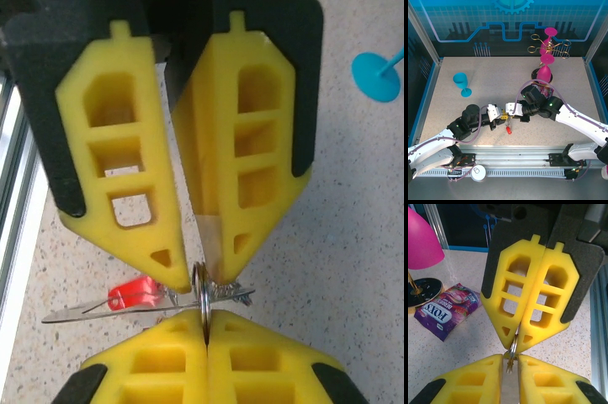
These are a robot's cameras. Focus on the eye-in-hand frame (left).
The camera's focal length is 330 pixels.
How much farther off is the spot at <84, 339> than the spot at <68, 54>? -> 200 millimetres.
does the red-headed metal key seen at <135, 295> sit further than 500 millimetres away from the lens
Write 1 for yes and 0 for no. -> 0
Along the viewing direction, how far away is the spot at <164, 52>? -> 111 millimetres.
What's the distance from my viewpoint to the spot at <232, 136>? -> 76 millimetres.
Need depth of the spot at <191, 317> from the camera. -> 85 millimetres.
